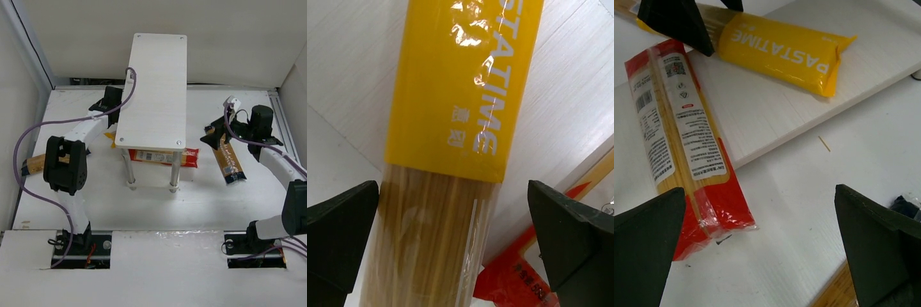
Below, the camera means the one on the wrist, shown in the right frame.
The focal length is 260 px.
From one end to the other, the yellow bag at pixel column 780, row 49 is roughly 157 millimetres.
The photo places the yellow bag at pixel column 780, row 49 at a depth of 309 millimetres.
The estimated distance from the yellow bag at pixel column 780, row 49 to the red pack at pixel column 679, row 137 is 158 millimetres.
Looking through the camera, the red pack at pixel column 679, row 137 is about 274 millimetres away.
